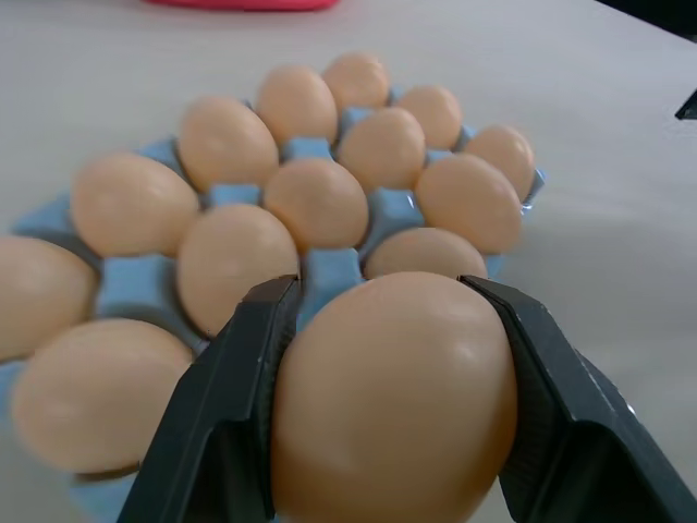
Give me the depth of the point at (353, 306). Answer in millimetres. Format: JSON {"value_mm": 75}
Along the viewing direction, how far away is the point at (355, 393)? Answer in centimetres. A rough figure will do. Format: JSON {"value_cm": 7}
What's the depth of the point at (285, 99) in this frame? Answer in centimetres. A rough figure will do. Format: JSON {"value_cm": 18}
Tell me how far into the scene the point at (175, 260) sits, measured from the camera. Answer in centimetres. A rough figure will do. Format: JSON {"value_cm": 14}
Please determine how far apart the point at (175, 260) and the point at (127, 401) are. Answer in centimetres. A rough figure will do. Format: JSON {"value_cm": 5}
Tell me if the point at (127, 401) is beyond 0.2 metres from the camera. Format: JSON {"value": false}
